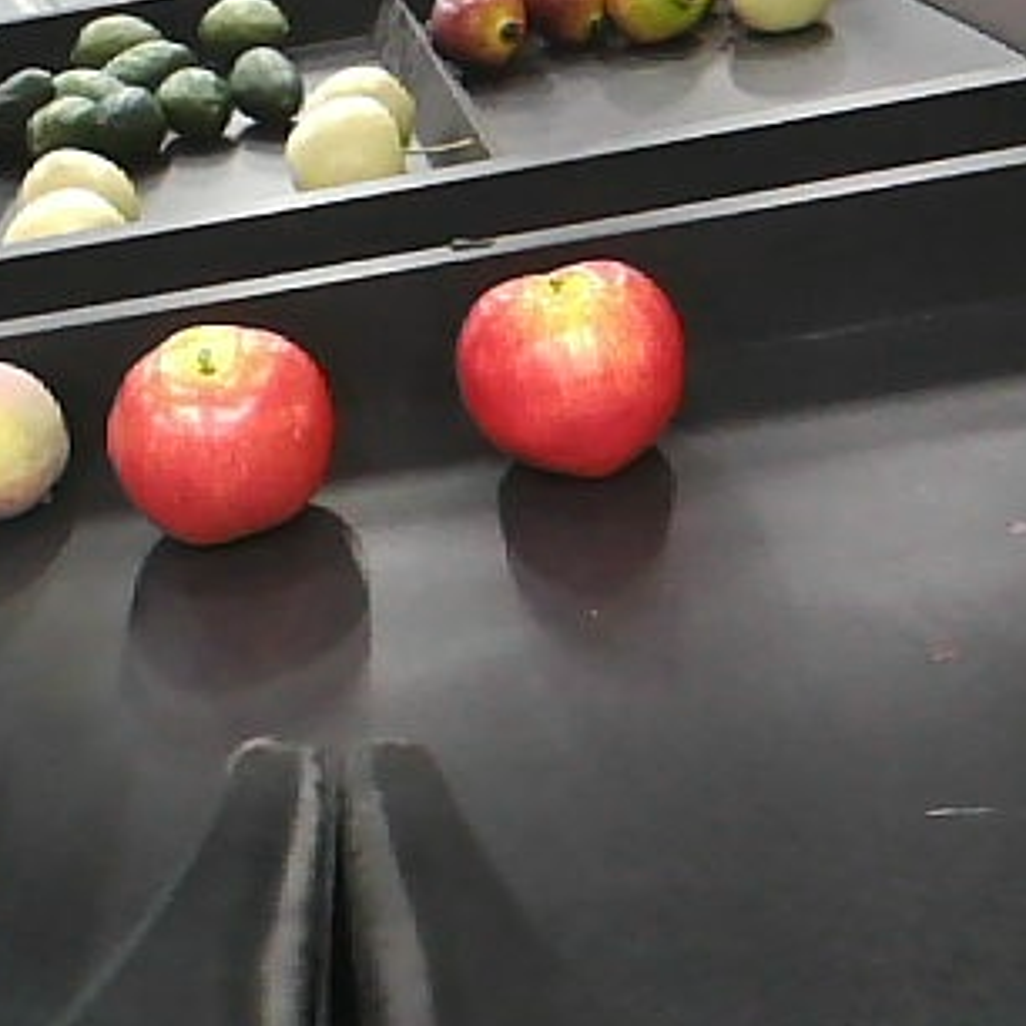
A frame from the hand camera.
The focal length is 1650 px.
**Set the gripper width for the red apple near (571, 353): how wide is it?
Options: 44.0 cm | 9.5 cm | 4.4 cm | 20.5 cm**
9.5 cm

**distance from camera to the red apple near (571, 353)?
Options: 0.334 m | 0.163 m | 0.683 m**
0.683 m

